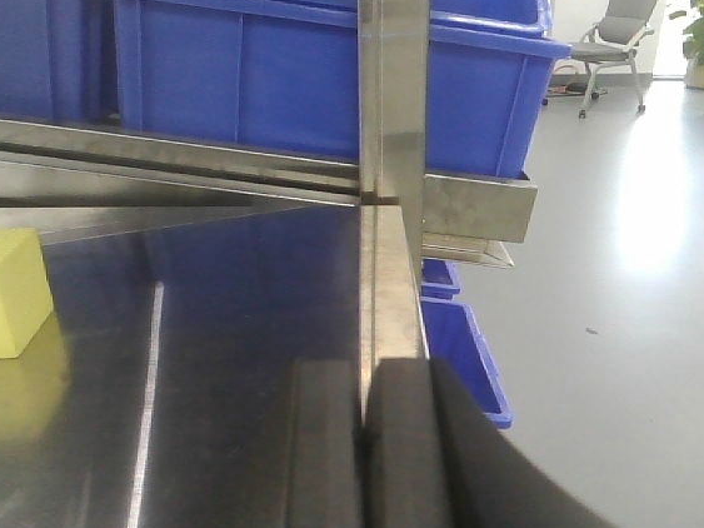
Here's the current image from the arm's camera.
distance pixel (230, 108) and pixel (487, 472)
[centimetres] Number only.
60.9
Would you say pixel (128, 48) is behind pixel (236, 454), depth-wise, from the camera's view?
Yes
For this image, is pixel (308, 121) less than 100 cm away from the camera?
Yes
Which one's further back, pixel (230, 108) or pixel (234, 521)?
pixel (230, 108)
From the camera's viewpoint, is pixel (186, 314) closer in than pixel (487, 472)?
No
Report the point-to-point distance between pixel (236, 454) and pixel (234, 521). [centimetres] Number only.
25.1
